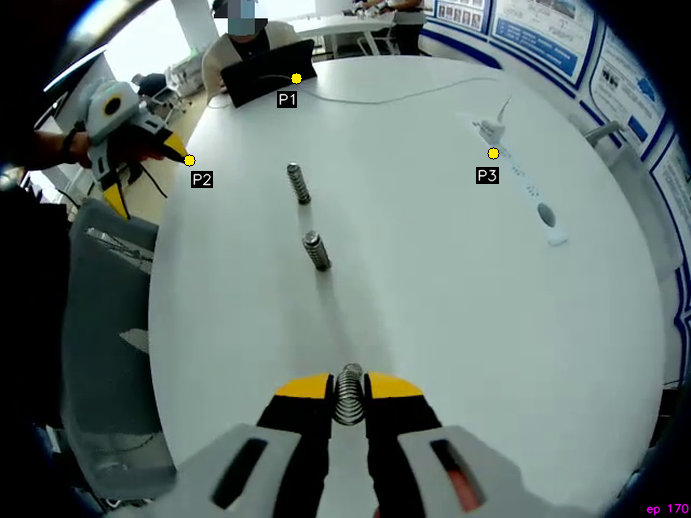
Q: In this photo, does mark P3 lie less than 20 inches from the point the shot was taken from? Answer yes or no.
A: Yes.
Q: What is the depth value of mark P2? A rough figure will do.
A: Approx. 7 inches.
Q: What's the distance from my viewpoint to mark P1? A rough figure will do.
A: Approx. 16 inches.
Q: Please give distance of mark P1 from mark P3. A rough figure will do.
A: Approx. 19 inches.
